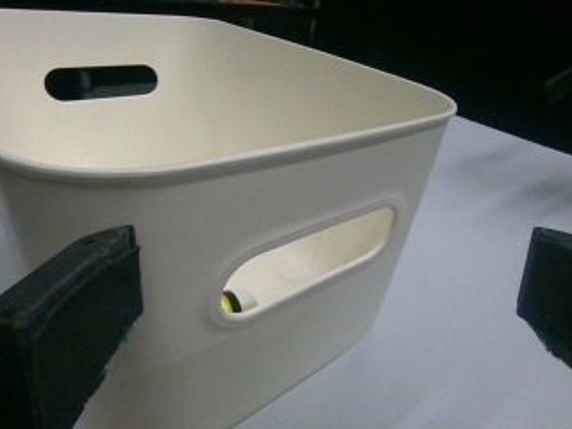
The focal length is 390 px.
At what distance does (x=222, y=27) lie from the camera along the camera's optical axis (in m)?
0.310

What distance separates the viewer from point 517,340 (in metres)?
0.252

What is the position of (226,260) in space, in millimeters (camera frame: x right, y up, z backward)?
(-19, -14, -123)

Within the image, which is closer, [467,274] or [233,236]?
[233,236]

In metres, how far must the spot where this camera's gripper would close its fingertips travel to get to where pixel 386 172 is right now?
0.056

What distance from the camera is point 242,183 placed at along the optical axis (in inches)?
4.35

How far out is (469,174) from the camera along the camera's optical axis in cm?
47.3

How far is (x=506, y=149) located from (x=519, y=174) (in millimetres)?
88

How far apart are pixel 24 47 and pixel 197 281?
0.822ft

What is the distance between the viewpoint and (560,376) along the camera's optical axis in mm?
231

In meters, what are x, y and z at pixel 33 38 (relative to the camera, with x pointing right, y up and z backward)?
(-0.173, 0.121, -0.269)

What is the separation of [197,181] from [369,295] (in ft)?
0.449

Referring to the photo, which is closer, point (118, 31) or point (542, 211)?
point (118, 31)

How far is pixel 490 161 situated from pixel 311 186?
0.474 meters

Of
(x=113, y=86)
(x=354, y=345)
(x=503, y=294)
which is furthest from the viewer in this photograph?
(x=113, y=86)

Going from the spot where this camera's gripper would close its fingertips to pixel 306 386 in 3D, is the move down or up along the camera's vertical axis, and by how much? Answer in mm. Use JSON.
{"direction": "down", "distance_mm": 87}

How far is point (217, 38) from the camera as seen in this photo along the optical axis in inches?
12.47

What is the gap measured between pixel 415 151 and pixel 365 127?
0.227ft

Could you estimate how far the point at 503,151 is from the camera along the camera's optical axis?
1.822 feet

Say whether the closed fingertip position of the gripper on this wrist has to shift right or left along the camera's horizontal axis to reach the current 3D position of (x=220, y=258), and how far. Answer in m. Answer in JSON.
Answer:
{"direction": "left", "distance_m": 0.032}

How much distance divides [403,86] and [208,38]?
0.194 metres

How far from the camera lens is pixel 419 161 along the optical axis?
0.544 feet

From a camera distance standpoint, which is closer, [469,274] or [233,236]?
[233,236]

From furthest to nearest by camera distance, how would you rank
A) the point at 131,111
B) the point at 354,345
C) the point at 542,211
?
the point at 542,211, the point at 131,111, the point at 354,345

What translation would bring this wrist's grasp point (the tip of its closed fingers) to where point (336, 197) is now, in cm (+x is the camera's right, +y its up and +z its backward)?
(0.6, 1.4, -2.9)

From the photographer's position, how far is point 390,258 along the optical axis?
7.87 inches

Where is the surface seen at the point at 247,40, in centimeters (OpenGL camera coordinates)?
(-2.9, 13.1, -29.1)
